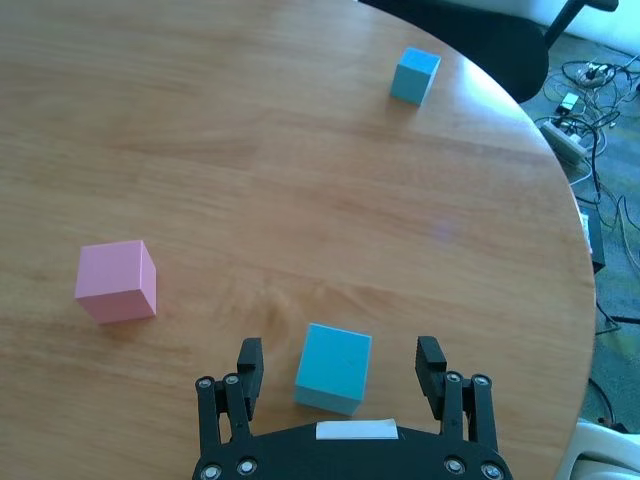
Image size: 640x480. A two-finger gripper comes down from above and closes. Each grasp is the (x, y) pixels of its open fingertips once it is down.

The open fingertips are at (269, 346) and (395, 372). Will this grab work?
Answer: Yes

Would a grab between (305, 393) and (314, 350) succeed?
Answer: No

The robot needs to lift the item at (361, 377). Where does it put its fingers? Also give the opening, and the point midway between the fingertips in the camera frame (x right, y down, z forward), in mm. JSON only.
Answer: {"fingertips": [[278, 363], [380, 389]], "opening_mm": 52, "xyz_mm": [7, 65, 193]}

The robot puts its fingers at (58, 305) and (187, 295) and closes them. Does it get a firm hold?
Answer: Yes

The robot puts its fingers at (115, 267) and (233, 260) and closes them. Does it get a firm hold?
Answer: No

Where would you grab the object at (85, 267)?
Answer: [[72, 297], [175, 282]]

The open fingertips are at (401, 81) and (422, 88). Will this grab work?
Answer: No

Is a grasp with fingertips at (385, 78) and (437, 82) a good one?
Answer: Yes

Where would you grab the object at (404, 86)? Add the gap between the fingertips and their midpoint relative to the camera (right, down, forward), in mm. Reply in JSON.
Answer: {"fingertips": [[384, 75], [440, 94]], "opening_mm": 52, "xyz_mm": [85, -140, 344]}

